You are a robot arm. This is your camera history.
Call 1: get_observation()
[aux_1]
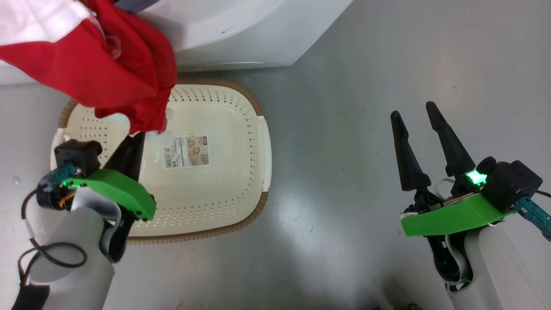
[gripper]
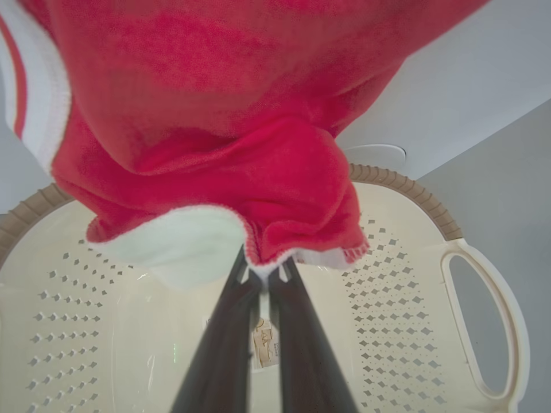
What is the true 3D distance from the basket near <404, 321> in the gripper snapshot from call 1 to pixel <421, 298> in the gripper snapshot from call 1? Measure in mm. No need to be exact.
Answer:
28 mm
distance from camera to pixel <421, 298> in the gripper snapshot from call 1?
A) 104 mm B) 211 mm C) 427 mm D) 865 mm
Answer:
B
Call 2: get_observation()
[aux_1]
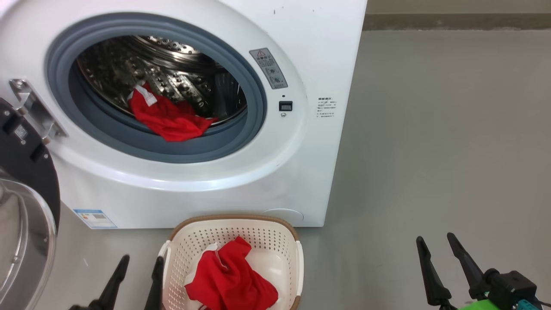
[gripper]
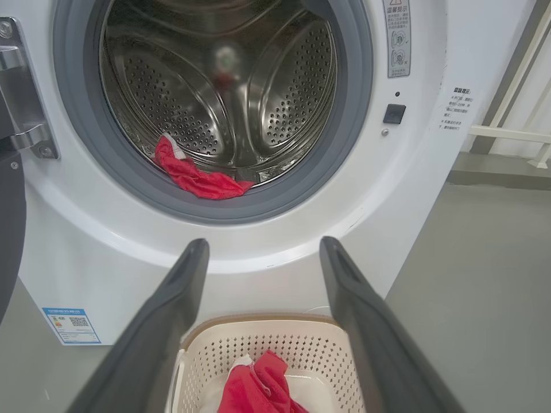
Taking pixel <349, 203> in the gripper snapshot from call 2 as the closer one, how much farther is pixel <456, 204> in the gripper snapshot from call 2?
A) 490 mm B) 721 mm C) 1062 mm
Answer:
B
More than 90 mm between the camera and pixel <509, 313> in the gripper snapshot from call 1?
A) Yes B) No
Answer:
A
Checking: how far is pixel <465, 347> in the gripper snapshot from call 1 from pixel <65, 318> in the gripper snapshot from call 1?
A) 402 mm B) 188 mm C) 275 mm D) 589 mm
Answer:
C
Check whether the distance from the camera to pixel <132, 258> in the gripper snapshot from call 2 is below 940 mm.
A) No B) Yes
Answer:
B
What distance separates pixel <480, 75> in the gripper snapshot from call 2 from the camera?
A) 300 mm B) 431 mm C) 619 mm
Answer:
A
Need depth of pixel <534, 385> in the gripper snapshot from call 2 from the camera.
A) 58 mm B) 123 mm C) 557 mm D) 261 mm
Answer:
C
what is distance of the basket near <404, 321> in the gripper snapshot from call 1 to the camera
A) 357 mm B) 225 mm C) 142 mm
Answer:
B
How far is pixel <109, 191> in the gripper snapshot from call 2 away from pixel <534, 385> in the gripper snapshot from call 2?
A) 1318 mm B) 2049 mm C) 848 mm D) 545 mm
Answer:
C
